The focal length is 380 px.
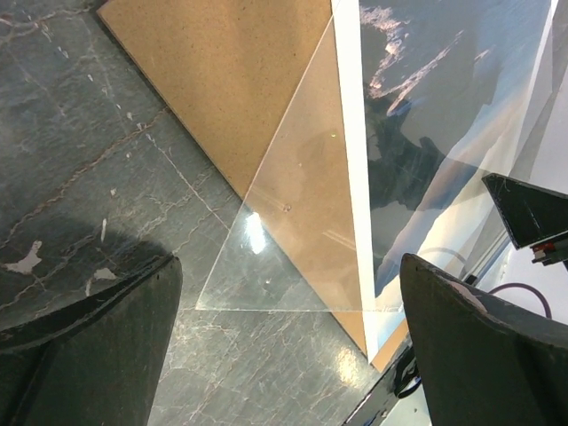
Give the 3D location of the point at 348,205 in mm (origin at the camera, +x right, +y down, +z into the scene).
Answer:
(37, -4, 220)

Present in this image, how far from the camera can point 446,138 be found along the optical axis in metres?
0.282

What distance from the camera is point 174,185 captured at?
5.40 inches

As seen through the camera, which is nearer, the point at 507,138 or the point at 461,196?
the point at 461,196

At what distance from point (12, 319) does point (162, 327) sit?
0.143 ft

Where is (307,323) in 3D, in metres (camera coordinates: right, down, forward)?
(0.016, 0.073, 0.251)

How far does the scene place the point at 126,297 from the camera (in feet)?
0.332

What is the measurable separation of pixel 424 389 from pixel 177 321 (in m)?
0.102

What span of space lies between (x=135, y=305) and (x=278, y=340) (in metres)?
0.142

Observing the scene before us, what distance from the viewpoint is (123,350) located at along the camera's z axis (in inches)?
3.92

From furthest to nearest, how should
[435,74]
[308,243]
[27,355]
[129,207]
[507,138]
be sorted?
[507,138]
[435,74]
[308,243]
[129,207]
[27,355]

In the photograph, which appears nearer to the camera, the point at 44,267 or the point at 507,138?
the point at 44,267

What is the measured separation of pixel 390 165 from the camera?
9.30 inches

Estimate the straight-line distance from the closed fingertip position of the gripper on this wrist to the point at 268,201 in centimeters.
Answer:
3.4

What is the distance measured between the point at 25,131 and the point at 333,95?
119mm

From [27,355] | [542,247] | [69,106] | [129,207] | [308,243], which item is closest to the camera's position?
[27,355]

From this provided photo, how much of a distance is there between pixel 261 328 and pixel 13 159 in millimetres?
151

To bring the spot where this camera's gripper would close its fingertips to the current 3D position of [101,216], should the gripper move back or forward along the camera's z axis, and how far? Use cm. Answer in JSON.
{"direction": "back", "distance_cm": 2.6}

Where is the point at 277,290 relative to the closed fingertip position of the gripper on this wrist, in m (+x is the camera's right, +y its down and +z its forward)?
(-0.005, 0.023, 0.061)

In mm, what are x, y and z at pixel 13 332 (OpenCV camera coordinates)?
(-56, 25, 80)

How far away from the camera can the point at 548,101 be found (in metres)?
0.486

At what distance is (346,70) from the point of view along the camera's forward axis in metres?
0.171

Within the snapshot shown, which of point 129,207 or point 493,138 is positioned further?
point 493,138

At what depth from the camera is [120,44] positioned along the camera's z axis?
106mm

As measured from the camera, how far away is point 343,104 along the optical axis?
0.179 meters

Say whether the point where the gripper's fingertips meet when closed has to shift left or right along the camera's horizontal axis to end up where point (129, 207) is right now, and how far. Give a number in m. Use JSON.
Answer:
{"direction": "left", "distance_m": 0.053}

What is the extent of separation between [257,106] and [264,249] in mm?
72
